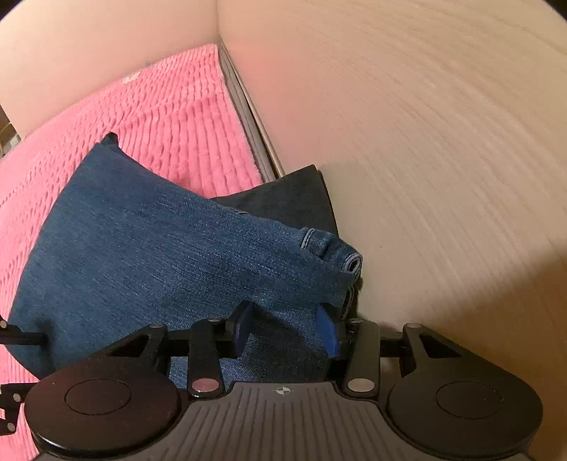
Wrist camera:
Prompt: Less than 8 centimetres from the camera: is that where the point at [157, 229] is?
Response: no

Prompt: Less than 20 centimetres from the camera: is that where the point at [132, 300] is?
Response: yes

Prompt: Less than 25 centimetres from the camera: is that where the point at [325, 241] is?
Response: yes

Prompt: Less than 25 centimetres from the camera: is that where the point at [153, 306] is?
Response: yes

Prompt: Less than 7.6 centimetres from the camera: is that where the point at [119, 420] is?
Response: yes

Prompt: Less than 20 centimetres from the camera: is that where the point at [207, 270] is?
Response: yes

